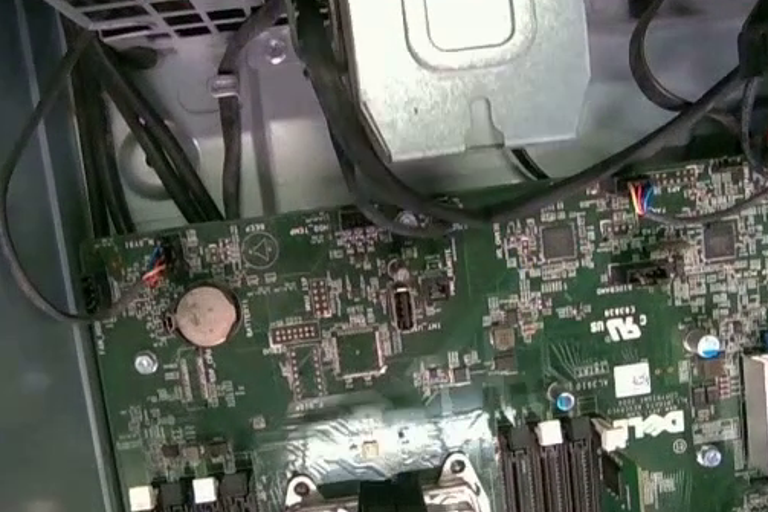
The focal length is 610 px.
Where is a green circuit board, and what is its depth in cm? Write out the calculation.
Location: (379, 355)
Edge pixels: (104, 392), (741, 392)
Apparent span = 741 − 104 = 637 px
Physical span ≈ 22.7 cm
Depth = focal length × physical span ÷ apparent span = 610 × 22.7 ÷ 637 = 21.7 cm
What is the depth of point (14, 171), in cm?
17.2
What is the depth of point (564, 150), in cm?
22.0
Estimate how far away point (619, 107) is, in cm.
22.0
